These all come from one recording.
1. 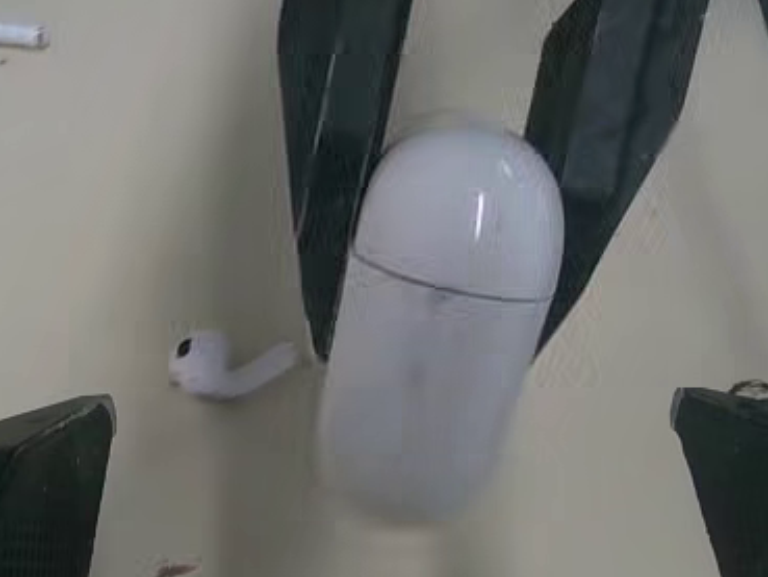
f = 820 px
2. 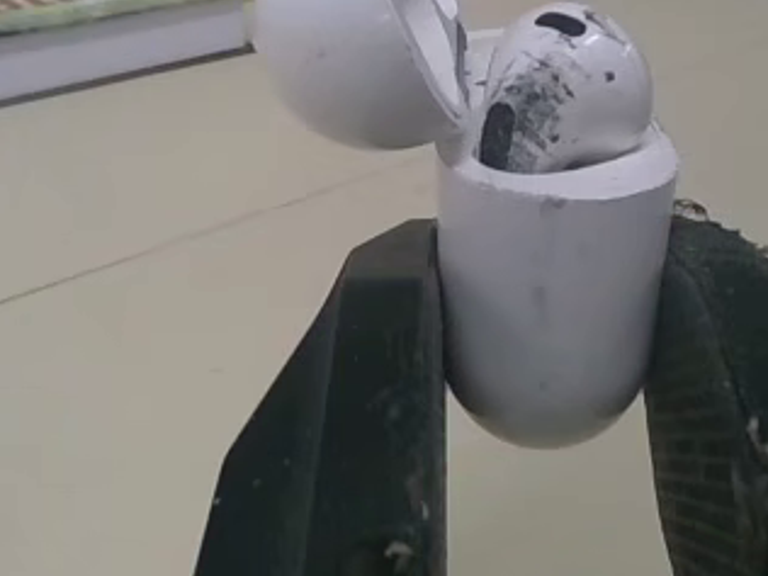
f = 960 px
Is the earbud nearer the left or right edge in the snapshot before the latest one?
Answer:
left
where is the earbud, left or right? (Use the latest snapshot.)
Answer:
right
